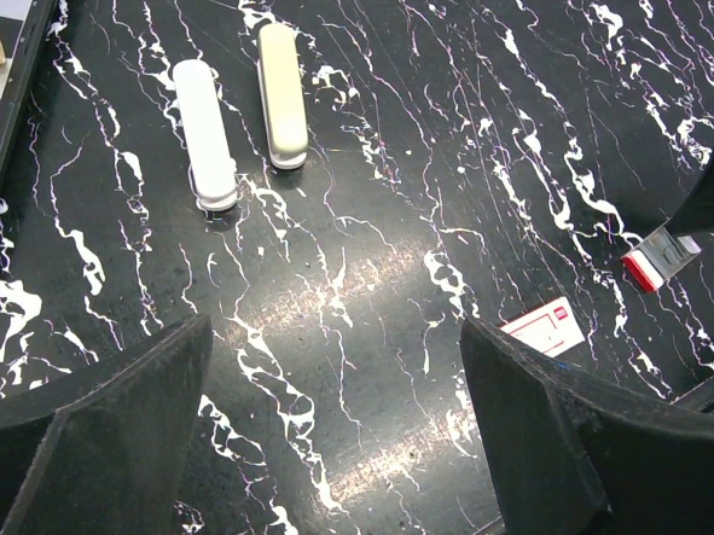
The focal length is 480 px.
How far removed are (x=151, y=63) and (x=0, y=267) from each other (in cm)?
20.1

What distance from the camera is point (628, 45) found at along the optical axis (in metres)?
0.498

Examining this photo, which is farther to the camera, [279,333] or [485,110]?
[485,110]

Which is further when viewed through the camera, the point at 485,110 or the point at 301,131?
the point at 485,110

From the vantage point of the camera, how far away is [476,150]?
0.428 m

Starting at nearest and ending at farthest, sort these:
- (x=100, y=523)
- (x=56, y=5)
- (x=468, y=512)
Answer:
(x=100, y=523), (x=468, y=512), (x=56, y=5)

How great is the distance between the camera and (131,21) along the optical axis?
1.302ft

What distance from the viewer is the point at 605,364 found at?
1.308ft

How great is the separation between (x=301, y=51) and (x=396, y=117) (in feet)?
0.342

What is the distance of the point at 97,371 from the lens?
0.308 feet

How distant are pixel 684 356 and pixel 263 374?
0.359 metres

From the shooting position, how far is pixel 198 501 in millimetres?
314

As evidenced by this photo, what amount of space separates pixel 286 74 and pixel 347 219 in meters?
0.120

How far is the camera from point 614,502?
6.9cm

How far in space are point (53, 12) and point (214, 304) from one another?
0.283 m

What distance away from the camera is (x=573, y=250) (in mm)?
421

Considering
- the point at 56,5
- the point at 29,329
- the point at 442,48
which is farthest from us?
the point at 442,48

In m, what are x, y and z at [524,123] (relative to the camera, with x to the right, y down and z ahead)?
(0.157, -0.135, 0.446)

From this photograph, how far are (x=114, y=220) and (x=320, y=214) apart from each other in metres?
0.158

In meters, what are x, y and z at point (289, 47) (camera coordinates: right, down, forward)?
(-0.052, -0.169, 0.362)

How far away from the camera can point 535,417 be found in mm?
96

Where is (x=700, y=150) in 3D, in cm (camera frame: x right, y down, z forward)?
(34.3, -11.7, 47.9)

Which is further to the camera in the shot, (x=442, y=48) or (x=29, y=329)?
(x=442, y=48)
